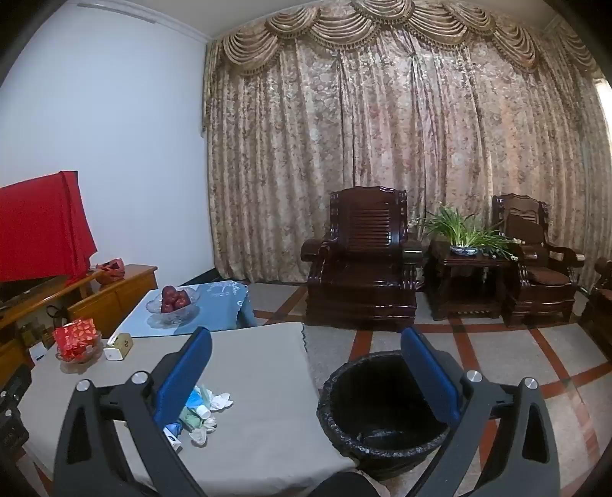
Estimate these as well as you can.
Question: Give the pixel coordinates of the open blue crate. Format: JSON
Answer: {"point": null}

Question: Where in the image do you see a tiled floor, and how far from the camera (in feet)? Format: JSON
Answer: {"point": [497, 351], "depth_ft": 3.5}

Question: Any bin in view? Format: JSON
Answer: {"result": true}

